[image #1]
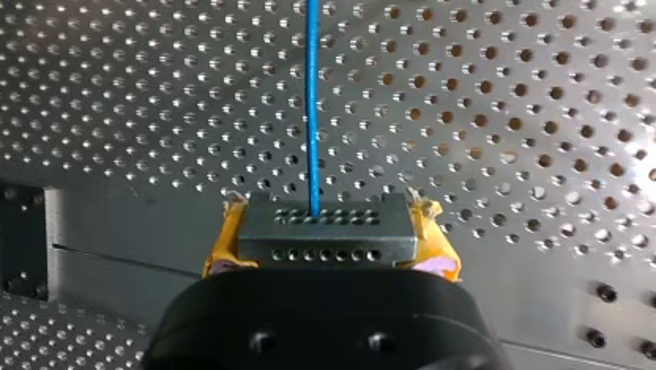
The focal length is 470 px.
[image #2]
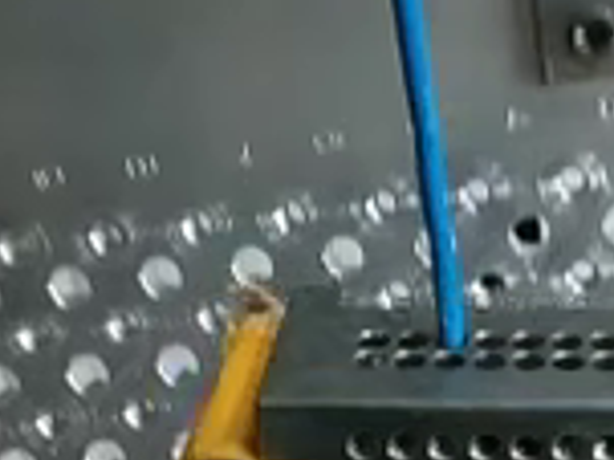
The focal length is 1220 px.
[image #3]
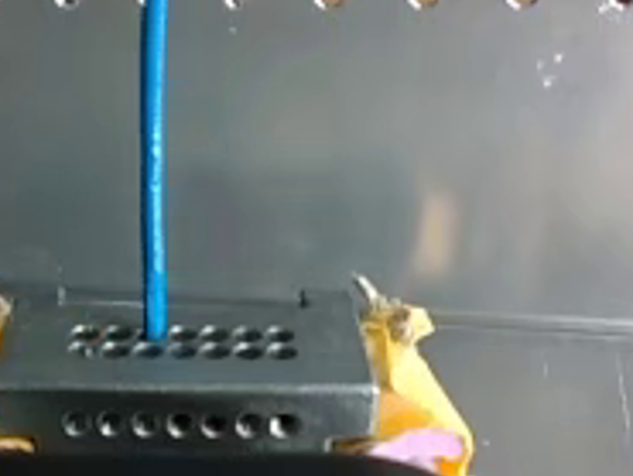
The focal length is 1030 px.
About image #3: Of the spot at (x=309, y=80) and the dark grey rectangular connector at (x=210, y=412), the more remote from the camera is the spot at (x=309, y=80).
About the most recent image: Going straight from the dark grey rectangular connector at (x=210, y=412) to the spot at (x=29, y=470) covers 0.031 meters.
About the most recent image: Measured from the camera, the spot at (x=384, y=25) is 0.231 meters away.
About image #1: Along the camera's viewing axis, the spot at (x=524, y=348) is 0.310 meters out.
